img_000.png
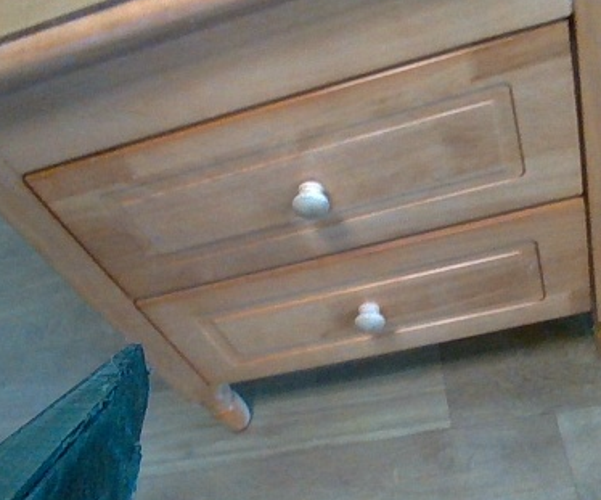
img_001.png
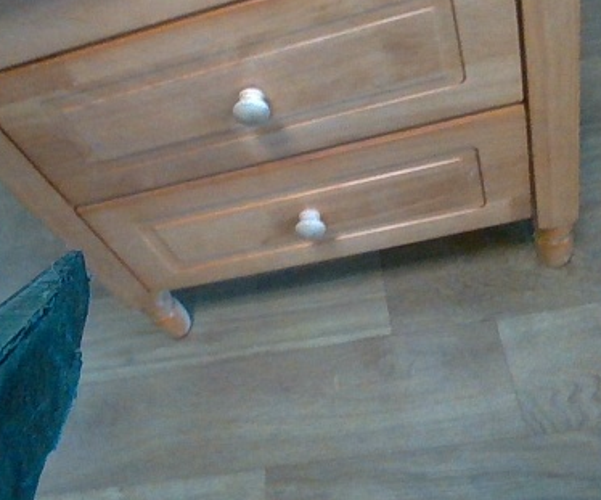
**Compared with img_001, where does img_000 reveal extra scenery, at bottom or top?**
Top.

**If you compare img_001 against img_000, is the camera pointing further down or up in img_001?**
Down.

